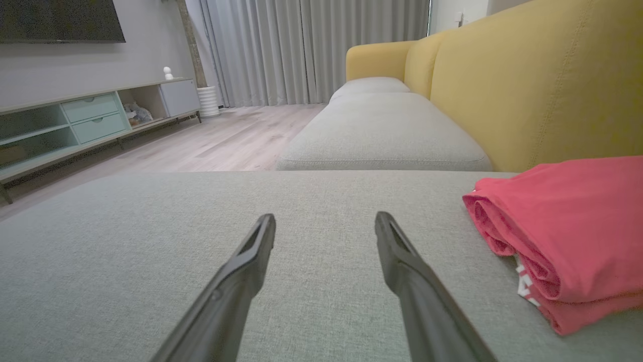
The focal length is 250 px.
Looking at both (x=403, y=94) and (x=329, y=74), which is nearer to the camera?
(x=403, y=94)

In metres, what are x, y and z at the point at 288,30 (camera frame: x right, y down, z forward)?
(-0.436, -2.210, 3.178)

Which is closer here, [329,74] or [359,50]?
[359,50]

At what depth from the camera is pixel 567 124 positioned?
17.61 inches

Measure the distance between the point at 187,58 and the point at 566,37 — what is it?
3670 mm

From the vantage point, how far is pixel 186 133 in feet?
8.11

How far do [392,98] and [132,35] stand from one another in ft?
8.80

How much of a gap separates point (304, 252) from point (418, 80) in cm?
176.2

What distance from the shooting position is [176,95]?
2.48 m

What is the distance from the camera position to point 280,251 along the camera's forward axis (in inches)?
9.97

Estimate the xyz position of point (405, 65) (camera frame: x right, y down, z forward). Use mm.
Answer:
(786, -1272, 2306)

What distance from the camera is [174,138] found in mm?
2320

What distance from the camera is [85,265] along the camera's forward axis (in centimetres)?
26.1

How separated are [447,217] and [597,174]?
14.8 cm

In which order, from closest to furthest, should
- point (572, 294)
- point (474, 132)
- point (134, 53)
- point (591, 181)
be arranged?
point (572, 294) < point (591, 181) < point (474, 132) < point (134, 53)

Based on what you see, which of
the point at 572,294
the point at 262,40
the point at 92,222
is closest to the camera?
the point at 572,294

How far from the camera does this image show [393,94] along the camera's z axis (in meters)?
1.30

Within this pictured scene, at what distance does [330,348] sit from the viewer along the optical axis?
0.17 meters

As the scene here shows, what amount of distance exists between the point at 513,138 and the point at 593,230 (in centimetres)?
44.5

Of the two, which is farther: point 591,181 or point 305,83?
point 305,83

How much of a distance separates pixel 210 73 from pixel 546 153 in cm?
401.9

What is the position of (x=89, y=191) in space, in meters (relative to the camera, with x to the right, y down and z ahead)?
(-0.444, -0.017, 0.456)

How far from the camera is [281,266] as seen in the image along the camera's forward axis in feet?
0.77
